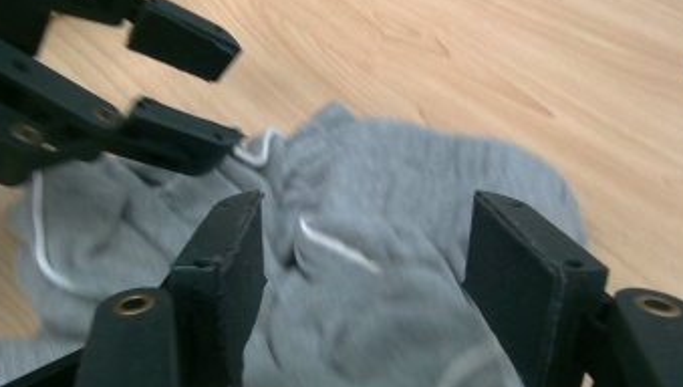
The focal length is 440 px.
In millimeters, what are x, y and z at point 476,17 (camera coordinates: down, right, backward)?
(-119, 91, -296)

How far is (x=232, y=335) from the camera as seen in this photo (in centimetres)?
7.4

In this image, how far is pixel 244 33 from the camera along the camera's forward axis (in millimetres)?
283

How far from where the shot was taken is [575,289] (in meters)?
0.070

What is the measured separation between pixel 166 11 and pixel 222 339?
0.142 metres

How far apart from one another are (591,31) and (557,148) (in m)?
0.109

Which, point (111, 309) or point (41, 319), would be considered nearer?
point (111, 309)

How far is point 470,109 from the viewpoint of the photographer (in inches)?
9.90

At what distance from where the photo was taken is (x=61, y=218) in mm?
190

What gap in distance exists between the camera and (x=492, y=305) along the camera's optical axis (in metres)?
0.093

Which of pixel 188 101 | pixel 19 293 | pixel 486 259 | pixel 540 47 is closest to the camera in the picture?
pixel 486 259

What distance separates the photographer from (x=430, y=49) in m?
0.278

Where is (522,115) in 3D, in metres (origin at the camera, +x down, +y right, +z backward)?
(-0.044, 0.102, -0.250)

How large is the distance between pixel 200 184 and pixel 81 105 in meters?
0.079

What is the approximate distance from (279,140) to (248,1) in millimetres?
146

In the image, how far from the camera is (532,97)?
0.846 ft

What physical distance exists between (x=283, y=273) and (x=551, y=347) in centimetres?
11.9

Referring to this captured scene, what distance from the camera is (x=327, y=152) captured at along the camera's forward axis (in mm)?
210

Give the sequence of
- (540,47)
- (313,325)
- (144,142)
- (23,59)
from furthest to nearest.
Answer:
(540,47) > (313,325) > (144,142) > (23,59)

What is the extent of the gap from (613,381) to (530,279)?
1.9cm

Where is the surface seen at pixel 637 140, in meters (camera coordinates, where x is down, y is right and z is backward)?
(-0.029, 0.162, -0.243)

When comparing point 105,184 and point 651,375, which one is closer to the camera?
point 651,375
